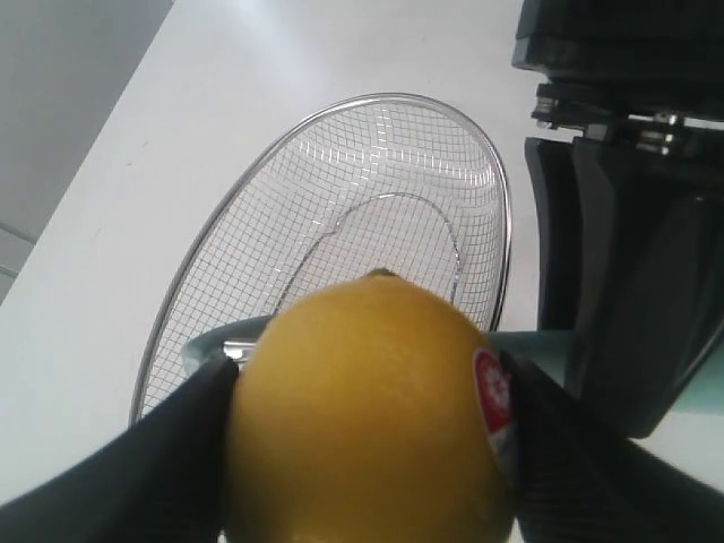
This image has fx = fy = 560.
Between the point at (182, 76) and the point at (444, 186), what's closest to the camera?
The point at (444, 186), I think.
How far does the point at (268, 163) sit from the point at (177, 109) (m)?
0.219 m
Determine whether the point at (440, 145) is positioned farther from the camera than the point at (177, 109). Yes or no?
no
